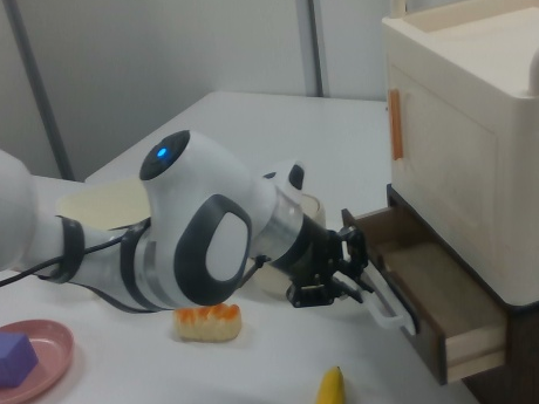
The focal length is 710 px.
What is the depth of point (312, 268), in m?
0.843
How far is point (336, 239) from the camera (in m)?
0.870
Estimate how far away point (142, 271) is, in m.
0.718
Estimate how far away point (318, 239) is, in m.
0.836
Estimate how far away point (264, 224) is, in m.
0.775
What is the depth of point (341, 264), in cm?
88.6
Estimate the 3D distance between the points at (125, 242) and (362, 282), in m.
0.323
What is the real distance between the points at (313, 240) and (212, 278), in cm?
17.3
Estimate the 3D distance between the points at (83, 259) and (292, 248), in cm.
23.2
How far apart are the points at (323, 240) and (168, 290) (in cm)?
21.9
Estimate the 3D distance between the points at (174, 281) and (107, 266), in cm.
10.2
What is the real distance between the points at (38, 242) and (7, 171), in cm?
13.7
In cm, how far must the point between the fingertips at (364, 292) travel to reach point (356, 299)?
2.1
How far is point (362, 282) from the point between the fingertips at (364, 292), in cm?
3.1
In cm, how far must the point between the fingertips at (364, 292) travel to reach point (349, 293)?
3.5
